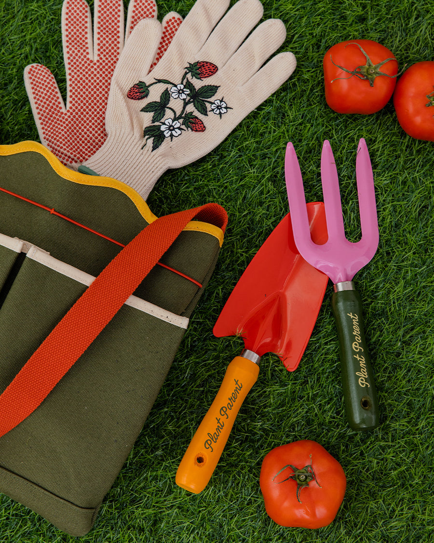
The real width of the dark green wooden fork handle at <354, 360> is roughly 2.3 centimeters.
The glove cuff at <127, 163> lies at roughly 54.2 centimeters from the camera.
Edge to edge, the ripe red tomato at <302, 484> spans 7.6 centimeters.
